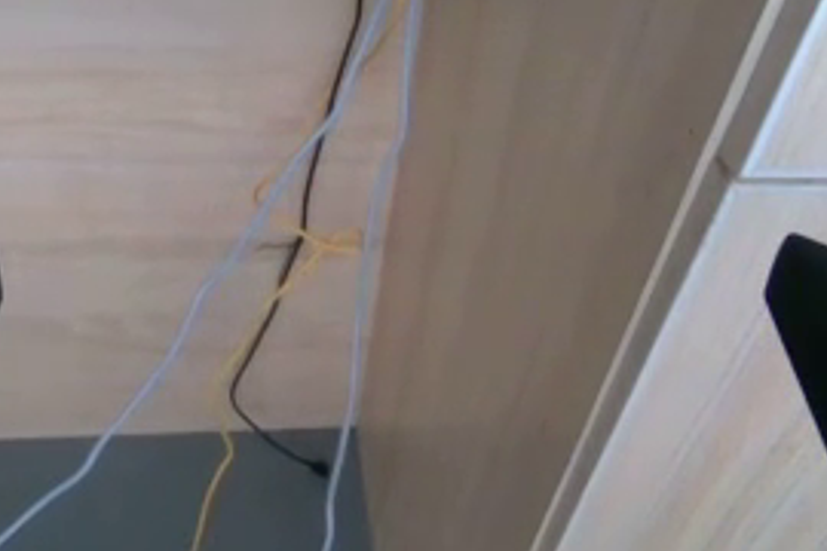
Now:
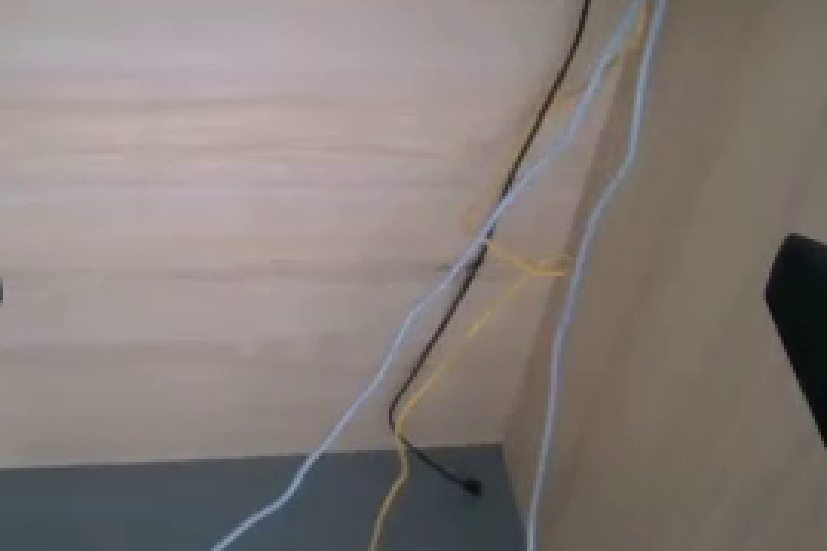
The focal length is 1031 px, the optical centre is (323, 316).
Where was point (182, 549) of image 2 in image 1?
[19, 524]
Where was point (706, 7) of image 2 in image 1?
out of view
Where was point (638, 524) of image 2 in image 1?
[422, 503]
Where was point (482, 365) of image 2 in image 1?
[320, 346]
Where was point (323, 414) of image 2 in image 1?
[167, 393]
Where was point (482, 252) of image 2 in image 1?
[300, 231]
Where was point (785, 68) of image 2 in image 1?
[499, 38]
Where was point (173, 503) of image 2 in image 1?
[16, 479]
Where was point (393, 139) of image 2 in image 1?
[192, 114]
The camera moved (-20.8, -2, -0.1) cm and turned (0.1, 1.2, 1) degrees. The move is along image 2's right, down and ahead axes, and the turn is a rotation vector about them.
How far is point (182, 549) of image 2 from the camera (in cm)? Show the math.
Same point in image 1: (19, 524)
Lens distortion: small
With the camera's turn undone = (19, 524) rotated by (-0.1, -1.2, -1) degrees = (-1, 533)
Shift in x = -1 - 182 = -183 px
Pixels from centre = -1 - 323 = -324 px
Depth = (focal length × move right - pixels from centre × move ahead) / shift = (1031 × (-20.8) - (-324) × (-0.1)) / (-183) = (-21444.8 - 32.4) / (-183) = -21477.2 / (-183) = 117.4 cm
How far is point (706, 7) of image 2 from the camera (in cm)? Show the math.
Same point in image 1: out of view, so can't triangulate
Depth by eye ≈ 77.6 cm
